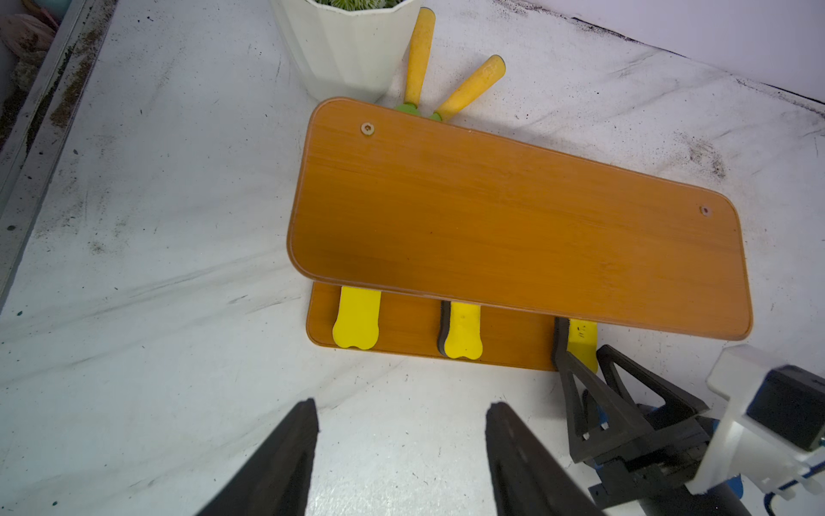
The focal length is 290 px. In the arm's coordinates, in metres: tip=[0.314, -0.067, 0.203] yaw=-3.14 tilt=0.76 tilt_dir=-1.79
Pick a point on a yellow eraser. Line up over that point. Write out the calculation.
Yellow eraser: pixel (356, 323)
Spot straight below the gripper: (363, 367)
Gap right in the picture ≈ -0.010 m
Gap up in the picture ≈ 0.036 m
Picture right, in the arm's axes = (cos(yaw), sin(yaw)) = (cos(-3.14), sin(-3.14)) = (-1.000, -0.002)
Picture up, in the arm's axes = (-sin(yaw), cos(yaw)) = (0.002, -1.000)
Move = gap right × picture right + gap up × picture up = -0.010 × (-1.000, -0.002) + 0.036 × (0.002, -1.000) = (0.010, -0.036) m
Goal = tip + move = (0.314, -0.067) + (0.010, -0.036) = (0.324, -0.103) m
Length of the move = √(0.010² + (-0.036)²) = 0.037 m
Already lined up (within 0.02 m)? 0.037 ≥ 0.02, so no
